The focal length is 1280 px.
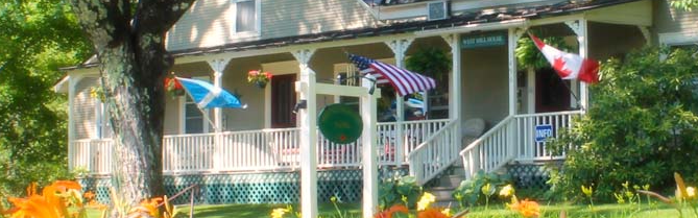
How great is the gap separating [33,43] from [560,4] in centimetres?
1392

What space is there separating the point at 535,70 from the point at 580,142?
4.00 m

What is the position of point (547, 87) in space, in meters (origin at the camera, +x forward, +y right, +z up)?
(23.64, 3.71, 0.41)

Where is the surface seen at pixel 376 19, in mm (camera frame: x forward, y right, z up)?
(25513, 549, 1794)

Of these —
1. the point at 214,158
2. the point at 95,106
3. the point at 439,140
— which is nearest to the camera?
the point at 439,140

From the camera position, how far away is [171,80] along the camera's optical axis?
2327 cm

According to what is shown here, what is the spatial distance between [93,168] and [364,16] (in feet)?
24.9

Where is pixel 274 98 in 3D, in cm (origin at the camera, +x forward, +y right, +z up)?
(2845, -162, 23)

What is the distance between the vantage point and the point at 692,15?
2088 centimetres

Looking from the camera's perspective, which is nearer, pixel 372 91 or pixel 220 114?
pixel 372 91

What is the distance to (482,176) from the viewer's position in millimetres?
19611

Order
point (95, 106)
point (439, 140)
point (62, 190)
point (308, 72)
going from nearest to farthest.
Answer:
point (62, 190) → point (308, 72) → point (439, 140) → point (95, 106)

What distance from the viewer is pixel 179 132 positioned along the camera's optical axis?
30.1 metres

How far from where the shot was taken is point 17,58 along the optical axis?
3063 cm

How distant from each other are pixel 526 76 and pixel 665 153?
5527 millimetres

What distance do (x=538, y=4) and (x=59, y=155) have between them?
17.6 metres

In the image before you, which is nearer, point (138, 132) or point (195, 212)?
point (138, 132)

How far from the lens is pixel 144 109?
42.3 ft

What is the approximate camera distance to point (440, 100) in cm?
2533

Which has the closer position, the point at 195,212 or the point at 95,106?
the point at 195,212

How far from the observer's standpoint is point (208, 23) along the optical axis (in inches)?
1140

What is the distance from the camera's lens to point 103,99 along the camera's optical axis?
1323 centimetres

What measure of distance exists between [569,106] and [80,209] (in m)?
20.1
